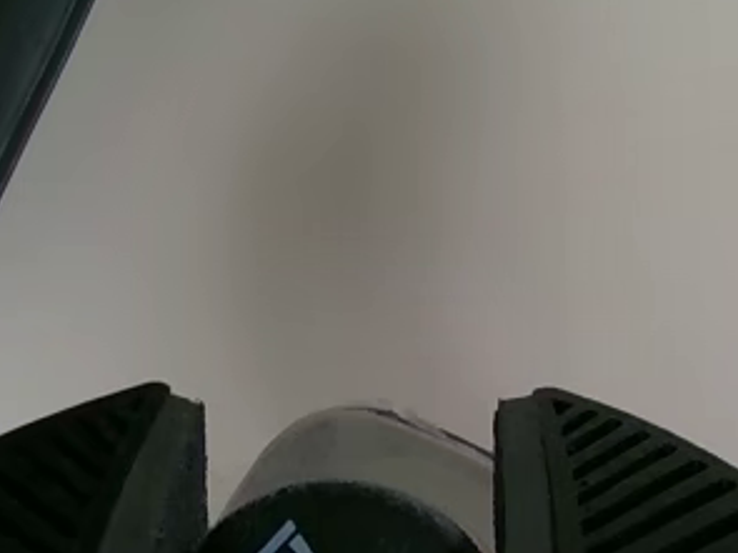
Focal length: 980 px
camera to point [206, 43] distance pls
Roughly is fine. 34 cm.
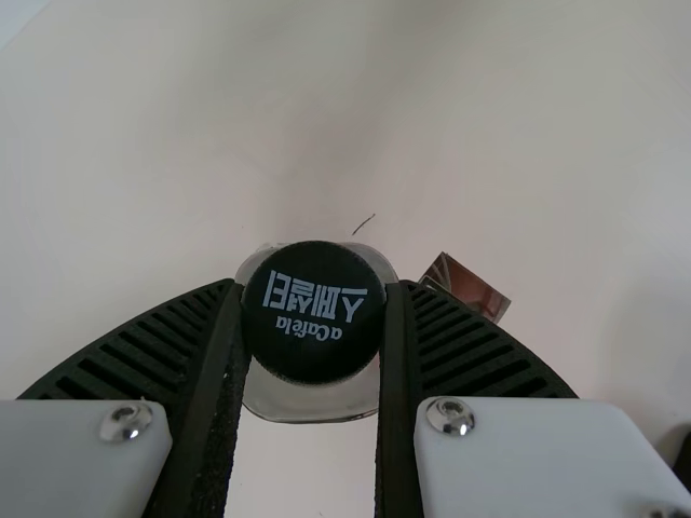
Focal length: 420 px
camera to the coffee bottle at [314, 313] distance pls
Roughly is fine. 11 cm.
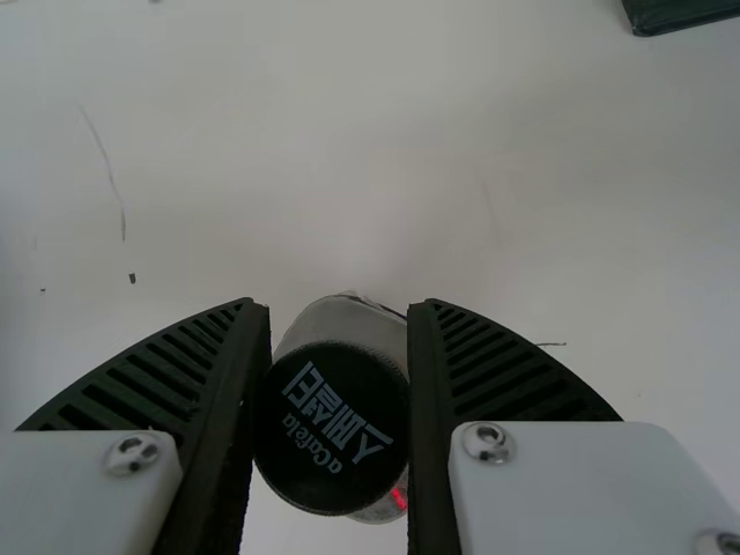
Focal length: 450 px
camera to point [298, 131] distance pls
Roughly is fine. 30 cm.
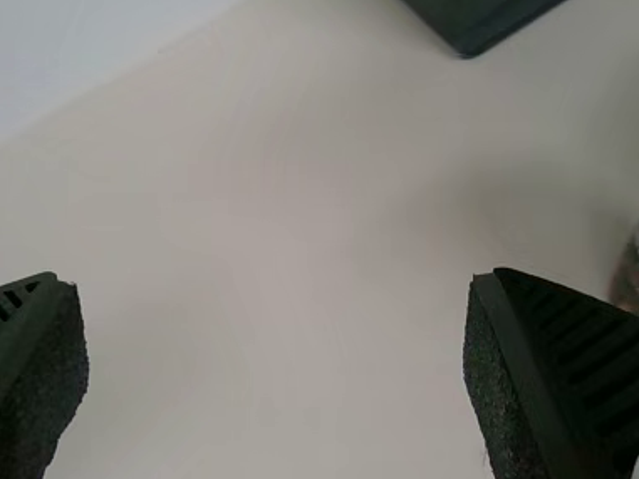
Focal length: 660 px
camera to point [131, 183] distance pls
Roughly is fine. 40 cm.
